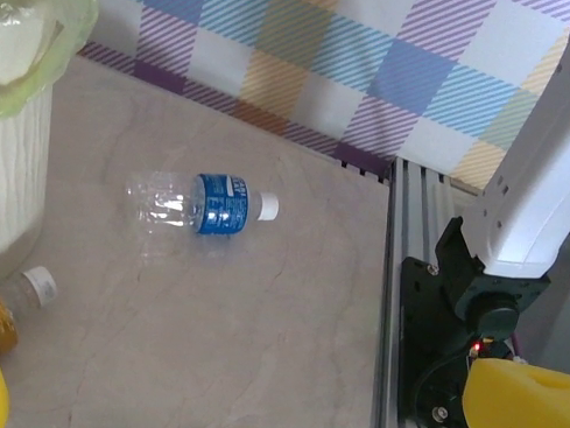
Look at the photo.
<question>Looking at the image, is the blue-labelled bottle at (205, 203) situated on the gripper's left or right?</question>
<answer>Left</answer>
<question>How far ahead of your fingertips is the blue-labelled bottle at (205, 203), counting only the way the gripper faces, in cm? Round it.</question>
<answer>~35 cm</answer>
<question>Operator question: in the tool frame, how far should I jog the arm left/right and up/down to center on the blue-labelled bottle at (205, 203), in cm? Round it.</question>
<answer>Left by 3 cm, down by 12 cm</answer>
